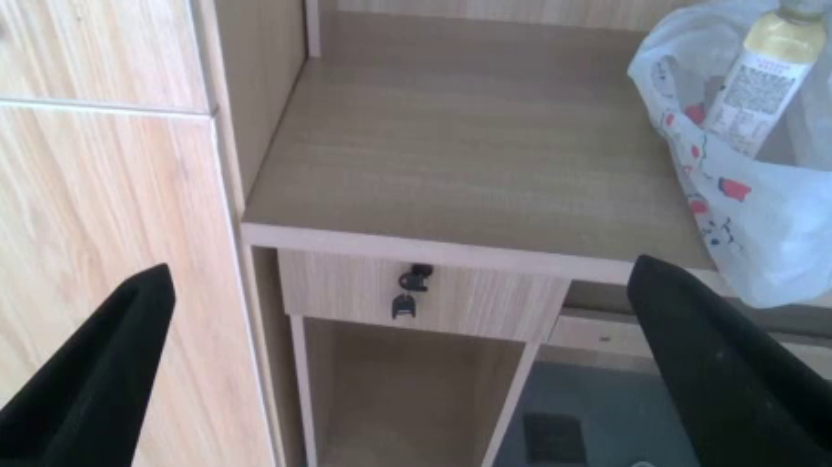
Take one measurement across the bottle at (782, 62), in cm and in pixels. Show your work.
Real size ≈ 5.6 cm
Edges: (746, 40), (803, 75)
Apparent size = √((803 - 746)² + (75 - 40)²) = 67 px
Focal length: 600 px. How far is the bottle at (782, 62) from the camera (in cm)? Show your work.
Depth = focal length · real size / apparent size = 600 · 5.6 / 67 = 50.1 cm
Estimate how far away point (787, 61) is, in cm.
50.7
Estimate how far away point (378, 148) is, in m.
0.605
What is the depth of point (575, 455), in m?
1.035
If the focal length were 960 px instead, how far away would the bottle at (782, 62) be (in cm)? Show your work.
Depth = focal length · real size / apparent size = 960 · 5.6 / 67 = 80.2 cm
